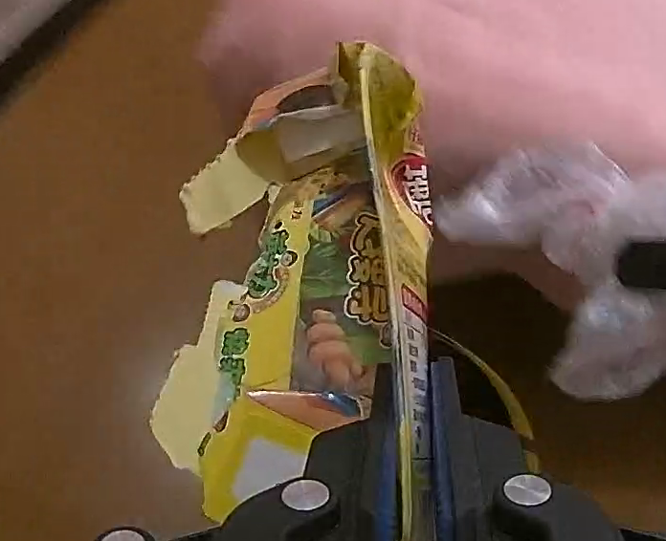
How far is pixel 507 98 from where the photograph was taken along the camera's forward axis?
0.411m

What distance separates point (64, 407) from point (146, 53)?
658mm

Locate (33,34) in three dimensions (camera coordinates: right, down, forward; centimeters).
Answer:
(-54.3, -40.2, 88.6)

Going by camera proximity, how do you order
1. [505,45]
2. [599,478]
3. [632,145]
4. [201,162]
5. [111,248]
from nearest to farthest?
[632,145], [505,45], [599,478], [111,248], [201,162]

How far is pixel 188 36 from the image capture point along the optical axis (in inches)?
40.76

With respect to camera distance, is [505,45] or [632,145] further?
[505,45]

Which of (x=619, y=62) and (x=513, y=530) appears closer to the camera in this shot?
(x=513, y=530)

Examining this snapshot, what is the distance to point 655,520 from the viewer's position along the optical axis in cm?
66.4

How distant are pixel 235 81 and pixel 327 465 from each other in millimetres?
447

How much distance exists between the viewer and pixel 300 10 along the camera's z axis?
0.449m

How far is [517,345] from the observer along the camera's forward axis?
0.784m

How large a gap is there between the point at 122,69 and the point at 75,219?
0.333 metres

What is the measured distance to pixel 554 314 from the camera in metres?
0.818

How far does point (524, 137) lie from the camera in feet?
1.324

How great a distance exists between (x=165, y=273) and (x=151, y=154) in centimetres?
21.7

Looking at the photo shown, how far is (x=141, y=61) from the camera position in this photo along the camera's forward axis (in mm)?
986

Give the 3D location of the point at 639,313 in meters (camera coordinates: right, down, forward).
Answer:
(0.117, 0.018, 0.204)
